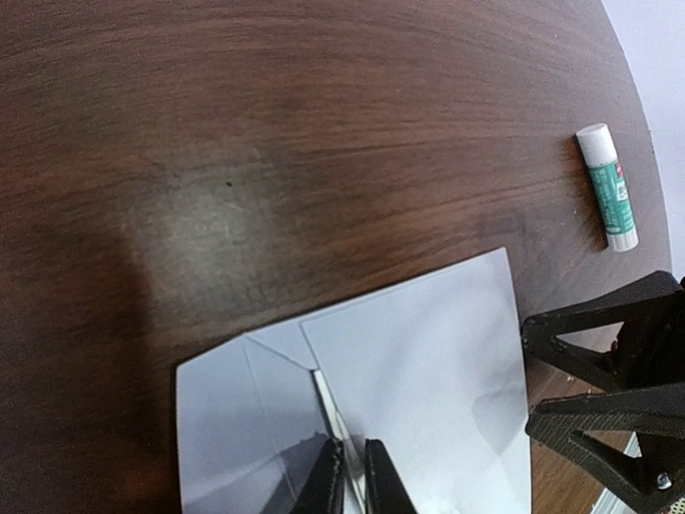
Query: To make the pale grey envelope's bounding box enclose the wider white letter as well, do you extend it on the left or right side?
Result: Right.
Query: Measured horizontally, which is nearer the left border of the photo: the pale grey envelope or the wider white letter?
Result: The pale grey envelope.
